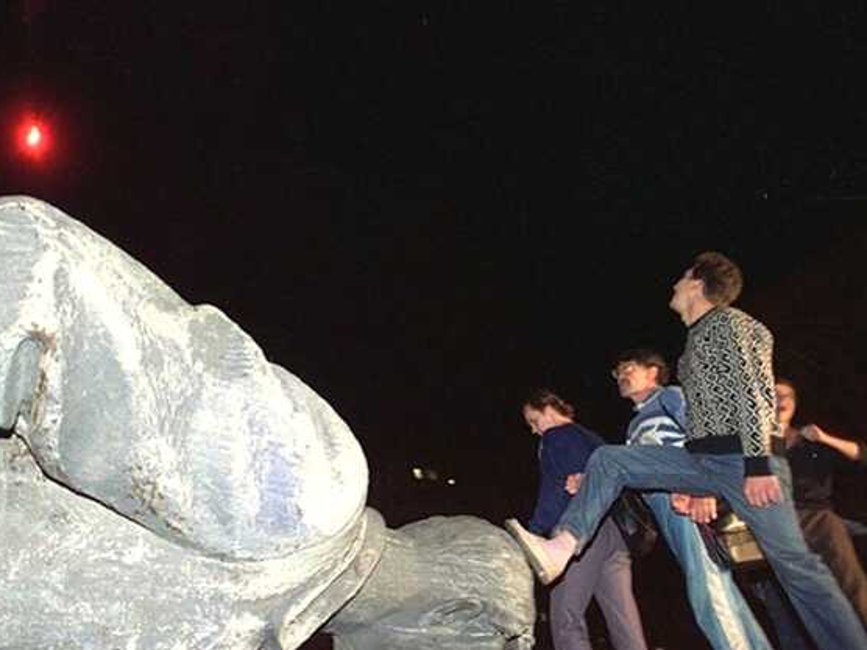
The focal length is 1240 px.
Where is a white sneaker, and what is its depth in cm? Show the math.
Location: (535, 552)
Edges: (509, 518), (555, 579)
Size in the image = √((555 - 509)² + (579 - 518)²) = 76 px
Physical size ≈ 24.9 cm
Distance = focal length × physical size / size in the image = 1240 × 24.9 / 76 = 406.3 cm
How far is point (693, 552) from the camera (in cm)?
534.6
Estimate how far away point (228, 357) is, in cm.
304.2
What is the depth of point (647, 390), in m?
5.839
